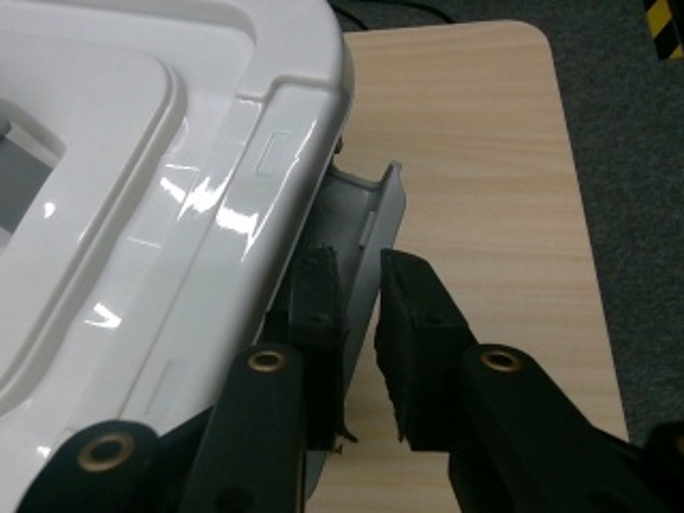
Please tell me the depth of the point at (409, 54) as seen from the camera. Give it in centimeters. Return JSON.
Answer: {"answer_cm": 30.1}
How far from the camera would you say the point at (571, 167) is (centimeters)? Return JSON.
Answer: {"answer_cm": 25.1}
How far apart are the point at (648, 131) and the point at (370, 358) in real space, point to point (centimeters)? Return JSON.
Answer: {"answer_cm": 107.7}
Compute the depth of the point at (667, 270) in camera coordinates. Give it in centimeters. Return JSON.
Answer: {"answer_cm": 88.7}
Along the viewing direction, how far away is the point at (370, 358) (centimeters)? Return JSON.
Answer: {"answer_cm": 21.5}
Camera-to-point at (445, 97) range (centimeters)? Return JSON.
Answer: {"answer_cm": 28.1}
